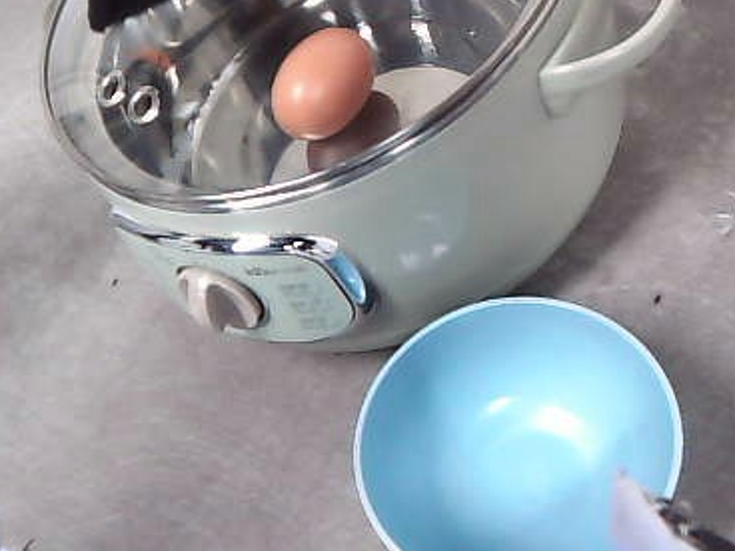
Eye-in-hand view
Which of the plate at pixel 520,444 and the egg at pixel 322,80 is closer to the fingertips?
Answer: plate
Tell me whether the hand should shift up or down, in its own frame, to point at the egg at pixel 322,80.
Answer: up
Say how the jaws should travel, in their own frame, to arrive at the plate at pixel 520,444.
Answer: 8.8 cm right, 10.7 cm down and 22.4 cm forward
